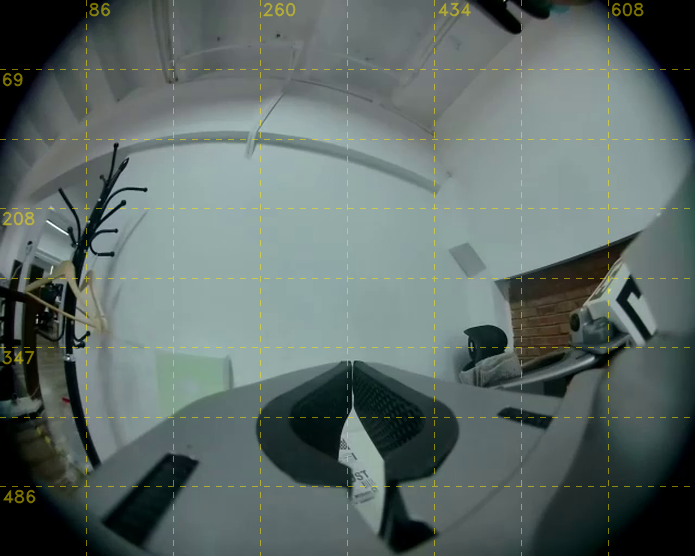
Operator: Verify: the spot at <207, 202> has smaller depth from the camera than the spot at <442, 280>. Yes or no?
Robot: Yes.
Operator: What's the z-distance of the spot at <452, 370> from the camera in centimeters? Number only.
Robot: 80.8
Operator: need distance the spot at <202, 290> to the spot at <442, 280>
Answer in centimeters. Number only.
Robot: 120.8
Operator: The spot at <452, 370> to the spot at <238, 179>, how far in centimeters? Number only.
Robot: 155.7
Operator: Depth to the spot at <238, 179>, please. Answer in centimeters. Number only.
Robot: 64.2
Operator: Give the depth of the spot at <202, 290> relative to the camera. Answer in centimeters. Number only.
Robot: 50.5
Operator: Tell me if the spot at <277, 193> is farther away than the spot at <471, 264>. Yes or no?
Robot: No.
